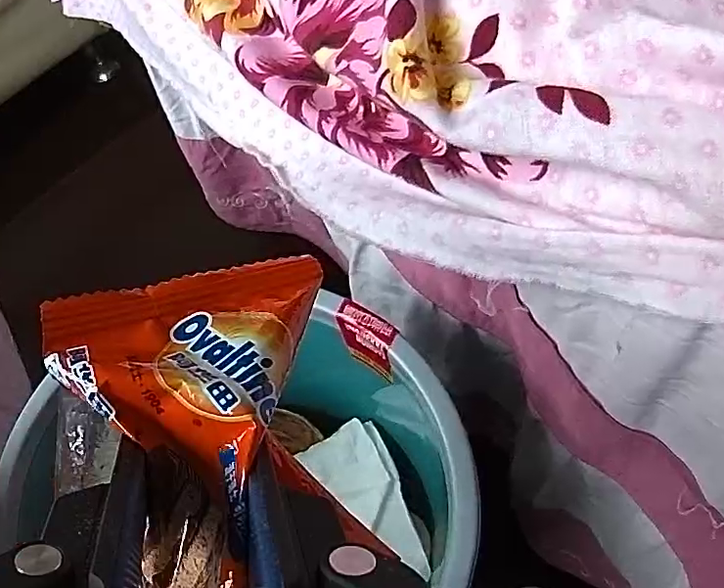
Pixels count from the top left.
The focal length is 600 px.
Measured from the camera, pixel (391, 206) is 24.6 cm away.
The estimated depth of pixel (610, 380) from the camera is 21.8 cm.
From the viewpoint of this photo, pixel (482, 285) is 28.4 cm away.
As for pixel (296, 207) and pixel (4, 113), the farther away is pixel (4, 113).
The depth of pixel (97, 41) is 110.0 cm.
